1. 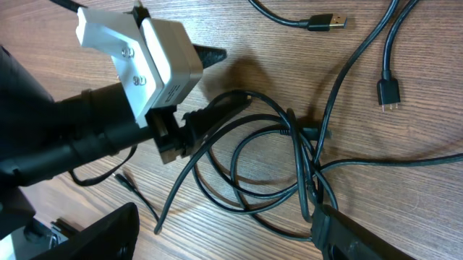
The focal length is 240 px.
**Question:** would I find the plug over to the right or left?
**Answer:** Right

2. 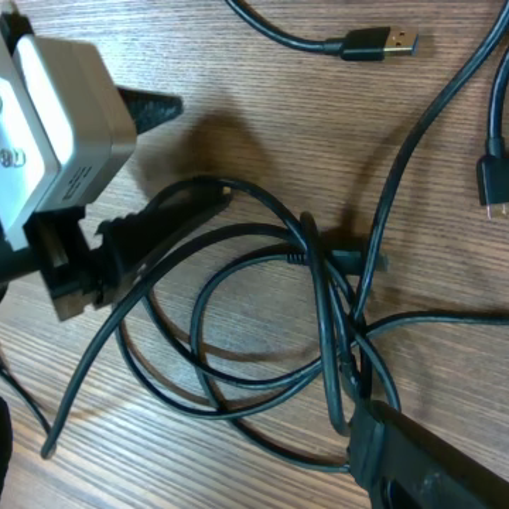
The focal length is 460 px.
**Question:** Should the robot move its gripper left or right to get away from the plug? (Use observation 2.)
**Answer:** Left

